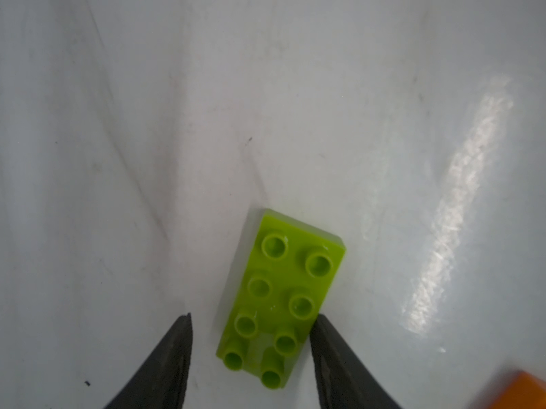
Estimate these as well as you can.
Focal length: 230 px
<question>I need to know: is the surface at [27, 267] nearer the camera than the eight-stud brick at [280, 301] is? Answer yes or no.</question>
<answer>No.</answer>
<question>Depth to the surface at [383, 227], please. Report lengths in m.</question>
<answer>I'd estimate 0.088 meters.</answer>
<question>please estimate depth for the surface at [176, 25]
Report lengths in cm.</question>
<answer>Maybe 8.0 centimeters.</answer>
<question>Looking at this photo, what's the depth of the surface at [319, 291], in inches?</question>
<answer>I'd estimate 3.3 inches.</answer>
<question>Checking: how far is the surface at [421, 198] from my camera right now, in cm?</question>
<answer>That's 8.5 centimeters.</answer>
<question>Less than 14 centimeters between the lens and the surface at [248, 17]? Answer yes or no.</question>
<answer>Yes.</answer>
